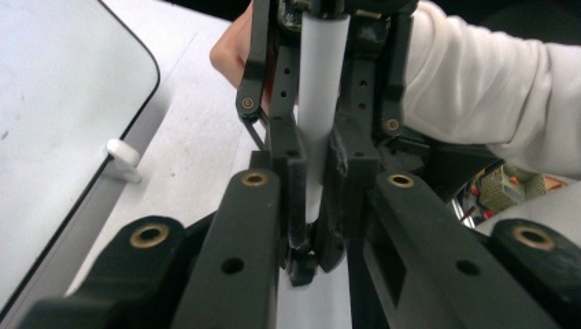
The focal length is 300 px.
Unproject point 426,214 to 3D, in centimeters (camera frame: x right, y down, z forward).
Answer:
(3.1, 1.1, 6.7)

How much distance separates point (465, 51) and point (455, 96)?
36 mm

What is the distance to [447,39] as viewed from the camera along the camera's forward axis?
0.225 meters

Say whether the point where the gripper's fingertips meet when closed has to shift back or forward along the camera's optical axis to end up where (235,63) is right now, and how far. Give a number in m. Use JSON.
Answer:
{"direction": "forward", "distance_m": 0.061}

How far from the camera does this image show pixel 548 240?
63 millimetres

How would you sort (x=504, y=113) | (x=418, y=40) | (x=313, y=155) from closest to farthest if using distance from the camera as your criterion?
(x=313, y=155)
(x=418, y=40)
(x=504, y=113)

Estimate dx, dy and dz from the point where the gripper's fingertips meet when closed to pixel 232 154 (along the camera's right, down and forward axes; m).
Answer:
(-0.060, -0.005, 0.176)

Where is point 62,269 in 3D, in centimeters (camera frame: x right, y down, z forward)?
(-14.0, 6.4, 18.1)

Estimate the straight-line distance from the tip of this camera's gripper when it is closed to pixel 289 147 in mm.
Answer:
19

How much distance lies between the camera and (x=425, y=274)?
0.054 m

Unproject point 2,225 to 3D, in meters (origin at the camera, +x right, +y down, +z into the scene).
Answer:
(-0.142, 0.030, 0.146)

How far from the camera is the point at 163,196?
23.3 centimetres

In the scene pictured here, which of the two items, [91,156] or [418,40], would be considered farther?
[418,40]

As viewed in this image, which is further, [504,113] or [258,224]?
[504,113]

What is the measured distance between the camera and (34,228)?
0.156 meters

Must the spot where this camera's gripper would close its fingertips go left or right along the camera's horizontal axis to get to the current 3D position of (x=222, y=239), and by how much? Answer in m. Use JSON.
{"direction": "left", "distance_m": 0.018}

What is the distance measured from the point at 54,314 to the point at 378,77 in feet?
0.456

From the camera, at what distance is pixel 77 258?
0.187m

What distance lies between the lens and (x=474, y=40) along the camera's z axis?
0.238 metres

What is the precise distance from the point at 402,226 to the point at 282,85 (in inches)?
3.81

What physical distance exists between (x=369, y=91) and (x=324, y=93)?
0.058 meters

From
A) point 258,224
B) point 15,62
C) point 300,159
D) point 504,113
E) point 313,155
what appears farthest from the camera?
point 504,113

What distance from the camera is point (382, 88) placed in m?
0.137

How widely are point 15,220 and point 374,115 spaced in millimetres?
188

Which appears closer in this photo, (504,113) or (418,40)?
(418,40)

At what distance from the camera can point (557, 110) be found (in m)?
0.263

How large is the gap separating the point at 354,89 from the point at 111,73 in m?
0.193
